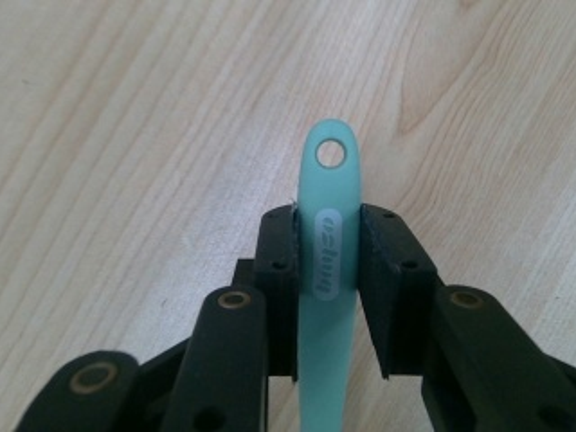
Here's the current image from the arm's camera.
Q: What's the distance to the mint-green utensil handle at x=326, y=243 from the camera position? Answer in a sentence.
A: The camera is separated from the mint-green utensil handle at x=326, y=243 by 107 mm.
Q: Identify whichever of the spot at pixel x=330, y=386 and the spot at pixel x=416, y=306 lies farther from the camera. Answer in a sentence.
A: For the spot at pixel x=330, y=386 versus the spot at pixel x=416, y=306, the deeper object is the spot at pixel x=330, y=386.
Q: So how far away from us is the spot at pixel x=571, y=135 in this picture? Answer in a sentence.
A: The spot at pixel x=571, y=135 has a depth from the camera of 144 mm.
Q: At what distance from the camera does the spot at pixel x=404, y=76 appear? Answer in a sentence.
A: The range from the camera to the spot at pixel x=404, y=76 is 149 mm.
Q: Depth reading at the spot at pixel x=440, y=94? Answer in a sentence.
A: The camera sees the spot at pixel x=440, y=94 at a depth of 148 mm.
